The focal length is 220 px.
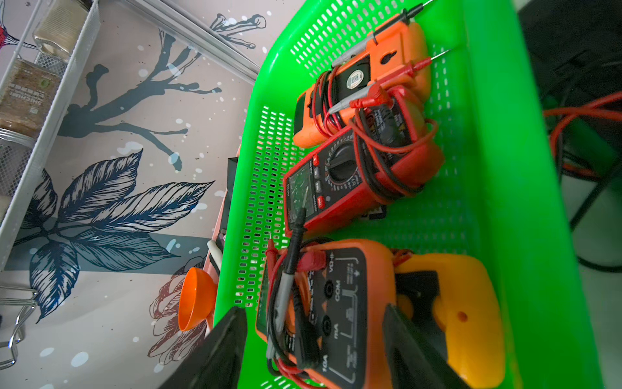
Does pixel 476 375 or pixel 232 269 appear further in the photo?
pixel 232 269

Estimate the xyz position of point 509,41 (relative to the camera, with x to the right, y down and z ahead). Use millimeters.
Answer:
(82, -59, 90)

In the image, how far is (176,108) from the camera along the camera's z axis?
0.537 meters

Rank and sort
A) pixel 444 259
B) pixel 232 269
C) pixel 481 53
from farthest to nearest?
pixel 232 269 > pixel 444 259 > pixel 481 53

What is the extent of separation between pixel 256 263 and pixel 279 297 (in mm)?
110

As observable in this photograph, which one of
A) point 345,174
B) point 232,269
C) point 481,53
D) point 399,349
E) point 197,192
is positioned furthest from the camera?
point 197,192

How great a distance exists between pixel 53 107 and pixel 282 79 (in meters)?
0.354

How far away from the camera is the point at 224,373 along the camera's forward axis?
8.2 centimetres

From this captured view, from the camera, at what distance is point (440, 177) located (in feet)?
0.604

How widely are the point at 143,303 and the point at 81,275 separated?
0.125 metres

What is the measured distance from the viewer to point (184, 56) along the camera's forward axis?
1.802 feet

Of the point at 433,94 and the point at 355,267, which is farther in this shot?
the point at 433,94

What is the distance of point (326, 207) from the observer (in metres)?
0.208

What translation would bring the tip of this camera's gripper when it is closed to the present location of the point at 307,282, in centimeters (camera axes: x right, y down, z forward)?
(-0.4, 0.9, 5.9)

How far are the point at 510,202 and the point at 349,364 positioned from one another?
100 mm

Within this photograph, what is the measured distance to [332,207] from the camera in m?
0.202

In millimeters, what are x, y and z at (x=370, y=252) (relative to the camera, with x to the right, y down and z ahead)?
(33, 31, 122)

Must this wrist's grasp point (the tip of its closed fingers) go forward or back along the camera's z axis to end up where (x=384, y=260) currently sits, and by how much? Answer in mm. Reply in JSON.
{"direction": "forward", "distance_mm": 25}

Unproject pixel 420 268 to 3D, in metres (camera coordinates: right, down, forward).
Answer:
(0.063, 0.042, 0.127)

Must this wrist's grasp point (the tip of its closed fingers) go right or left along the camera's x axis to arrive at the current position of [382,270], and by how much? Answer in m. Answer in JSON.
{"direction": "right", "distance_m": 0.037}

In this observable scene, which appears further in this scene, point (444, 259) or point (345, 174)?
point (345, 174)

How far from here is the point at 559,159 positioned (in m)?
0.120

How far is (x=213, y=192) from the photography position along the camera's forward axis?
0.585 meters

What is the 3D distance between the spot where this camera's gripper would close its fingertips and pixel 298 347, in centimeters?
5.3

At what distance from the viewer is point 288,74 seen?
304mm

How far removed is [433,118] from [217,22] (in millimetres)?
583

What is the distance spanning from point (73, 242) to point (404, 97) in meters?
0.609
